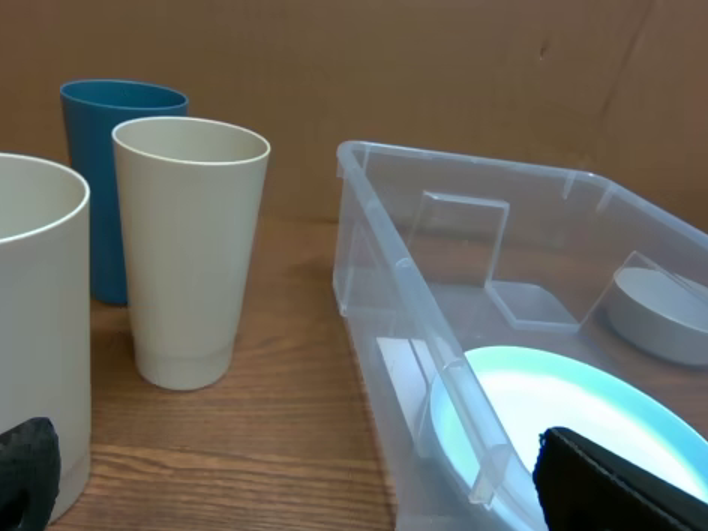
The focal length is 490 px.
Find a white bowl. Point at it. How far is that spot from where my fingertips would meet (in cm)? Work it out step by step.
Where the fingertips would meet: at (297, 444), depth ~ 9.5 cm
White bowl: at (675, 317), depth ~ 38.9 cm
Ahead = object depth - fingertip depth = 38.9 - 9.5 = 29.4 cm
Right of the fingertips ~ 30.3 cm
Down from the fingertips ~ 0.3 cm
Total distance = sqrt(ahead**2 + right**2 + down**2) = sqrt(29.4**2 + 30.3**2 + 0.3**2) = 42.2 cm
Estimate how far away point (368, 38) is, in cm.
52.0
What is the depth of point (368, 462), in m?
0.30
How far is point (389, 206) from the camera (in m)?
0.48
